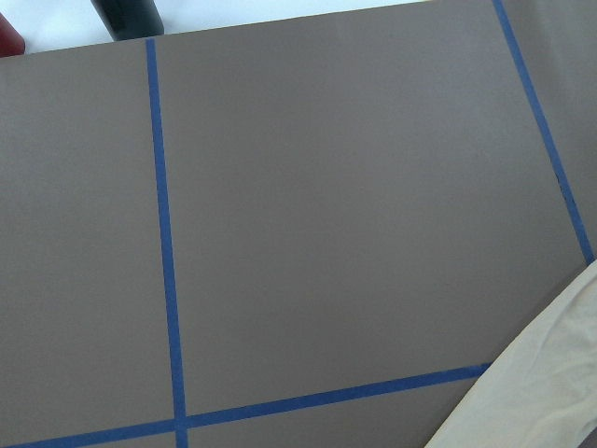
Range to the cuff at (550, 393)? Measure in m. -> 0.380 meters
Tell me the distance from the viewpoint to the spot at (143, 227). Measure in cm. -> 42.2 centimeters
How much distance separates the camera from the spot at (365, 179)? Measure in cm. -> 43.9 centimeters
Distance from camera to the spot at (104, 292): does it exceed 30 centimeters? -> Yes
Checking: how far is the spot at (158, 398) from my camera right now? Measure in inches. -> 14.9 inches
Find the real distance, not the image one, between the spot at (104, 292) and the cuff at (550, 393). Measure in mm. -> 412 millimeters
